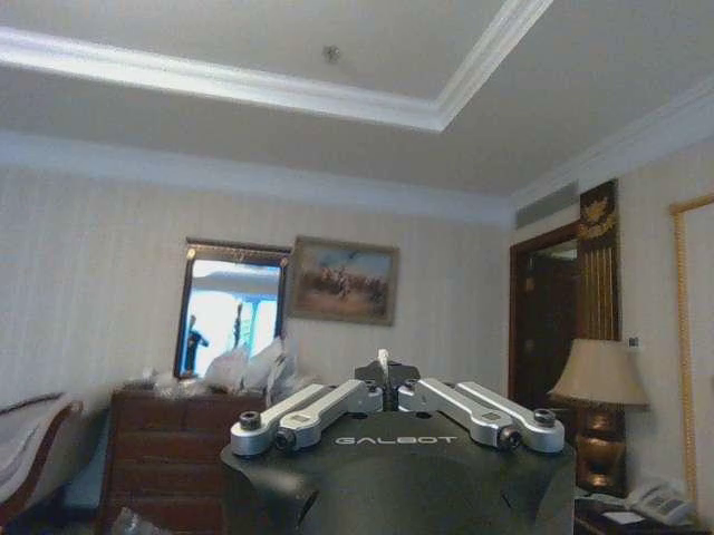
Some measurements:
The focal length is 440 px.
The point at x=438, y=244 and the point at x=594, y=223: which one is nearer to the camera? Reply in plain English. Looks like the point at x=594, y=223.
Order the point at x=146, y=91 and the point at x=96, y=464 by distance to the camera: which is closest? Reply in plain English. The nearer one is the point at x=146, y=91.
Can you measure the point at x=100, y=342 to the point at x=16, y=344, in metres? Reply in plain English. The distance is about 0.51 meters.
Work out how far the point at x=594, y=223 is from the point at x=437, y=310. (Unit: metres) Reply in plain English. It's about 1.30 meters.
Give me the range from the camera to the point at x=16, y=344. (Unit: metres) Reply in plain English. The camera is 2.87 meters from the point at x=16, y=344.
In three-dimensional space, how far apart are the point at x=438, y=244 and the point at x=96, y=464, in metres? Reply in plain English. I'd say 2.88 meters.
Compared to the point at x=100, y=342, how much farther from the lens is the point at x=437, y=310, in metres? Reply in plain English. 0.52 meters behind.
